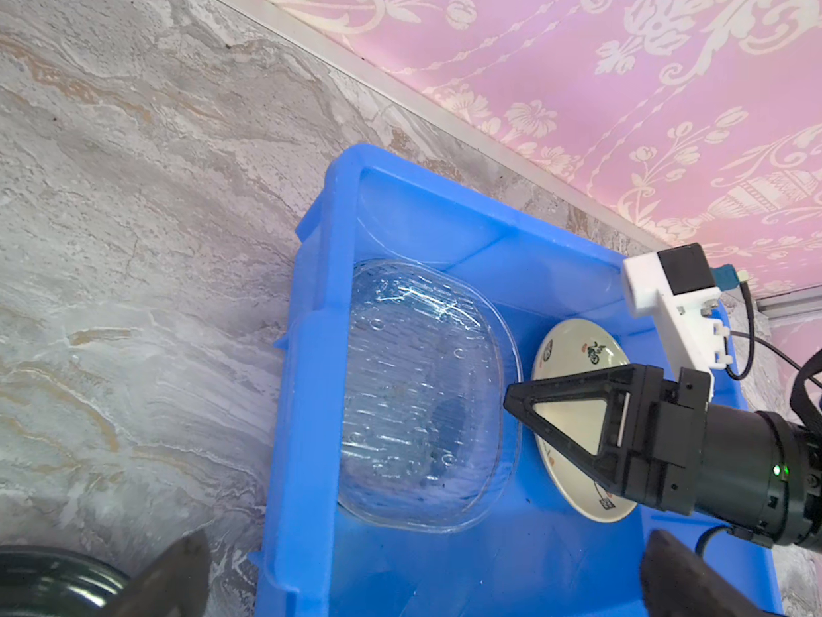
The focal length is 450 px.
1. To put the cream plate at pixel (x=578, y=348) at the image centre by sliding the object itself, should it move left or right?
left
2. Could the gripper sweep through the whole left half of the photo and hit the part of the cream plate at pixel (x=578, y=348)?
no
